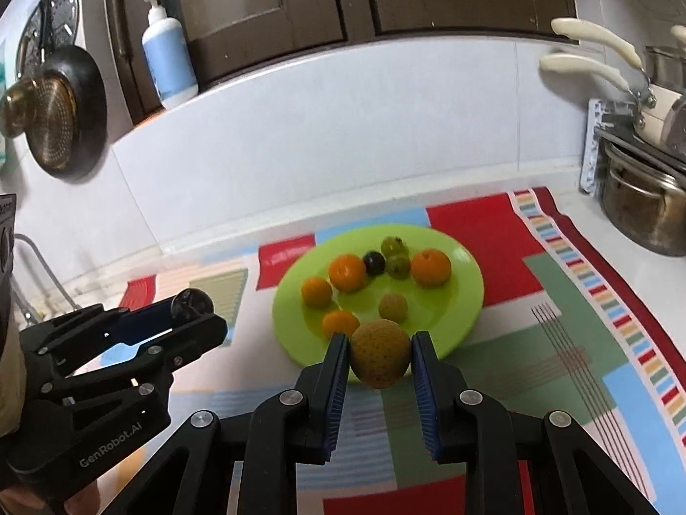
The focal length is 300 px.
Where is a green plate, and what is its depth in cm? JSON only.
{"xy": [447, 310], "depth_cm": 27.3}
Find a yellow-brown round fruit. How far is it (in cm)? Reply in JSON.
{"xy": [379, 343], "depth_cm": 11.0}
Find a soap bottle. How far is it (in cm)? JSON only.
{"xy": [164, 45], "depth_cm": 23.2}
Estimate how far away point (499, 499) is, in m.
0.04
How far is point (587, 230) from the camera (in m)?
0.34
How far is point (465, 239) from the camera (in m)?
0.37
